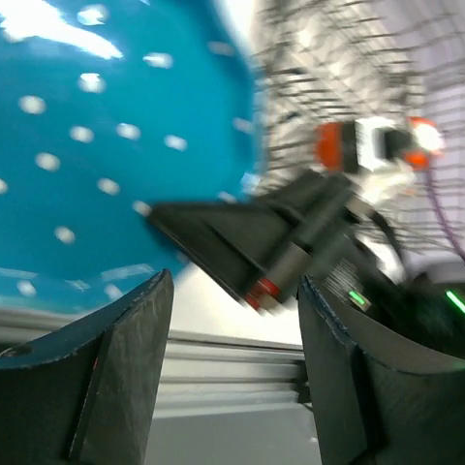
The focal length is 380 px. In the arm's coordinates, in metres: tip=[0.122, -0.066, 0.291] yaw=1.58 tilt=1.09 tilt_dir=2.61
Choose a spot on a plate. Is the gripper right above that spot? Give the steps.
Plate: pixel (88, 113)
Where the gripper would land: (122, 262)
Error right in the picture ≈ -0.024 m
Error up in the picture ≈ 0.078 m
Picture right, in the arm's axes = (cos(yaw), sin(yaw)) = (cos(1.58), sin(1.58)) = (-0.009, 1.000)
Picture up, in the arm's axes = (-sin(yaw), cos(yaw)) = (-1.000, -0.009)
Move = error right × picture right + error up × picture up = -0.024 × (-0.009, 1.000) + 0.078 × (-1.000, -0.009) = (-0.078, -0.025) m
Target = tip + move = (0.122, -0.066) + (-0.078, -0.025) = (0.044, -0.091) m
Length of the move = √((-0.078)² + (-0.025)²) = 0.082 m
Lined up (within 0.02 m)? 0.082 ≥ 0.02, so no
